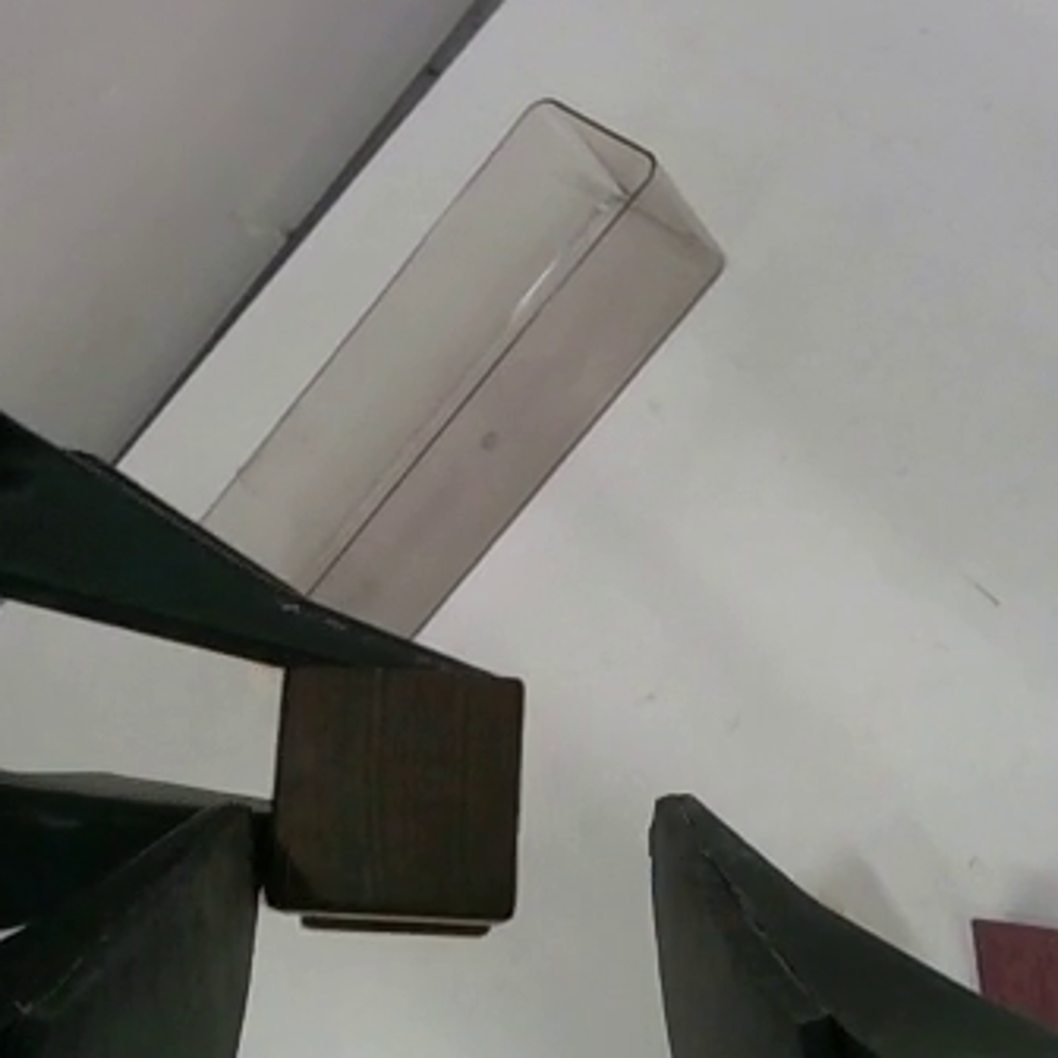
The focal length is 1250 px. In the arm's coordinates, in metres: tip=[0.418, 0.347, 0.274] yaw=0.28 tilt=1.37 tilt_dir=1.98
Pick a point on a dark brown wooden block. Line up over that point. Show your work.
Dark brown wooden block: pixel (1040, 971)
Spot straight below the gripper: (453, 824)
Error right in the picture ~ 0.028 m
Error up in the picture ~ 0.020 m (as if seen from straight overhead; perspective puts the point's pixel below the landing spot)
Picture right, in the arm's axes = (cos(yaw), sin(yaw)) = (cos(0.28), sin(0.28)) = (0.961, 0.276)
Picture up, in the arm's axes = (-sin(yaw), cos(yaw)) = (-0.276, 0.961)
Move = error right * picture right + error up * picture up = 0.028 * (0.961, 0.276) + 0.020 * (-0.276, 0.961) = (0.021, 0.027) m
New position = tip + move = (0.418, 0.347) + (0.021, 0.027) = (0.439, 0.374) m
Length of the move = sqrt(0.021**2 + 0.027**2) = 0.034 m
Lined up to begin with (within 0.02 m)? 0.034 >= 0.02, so no
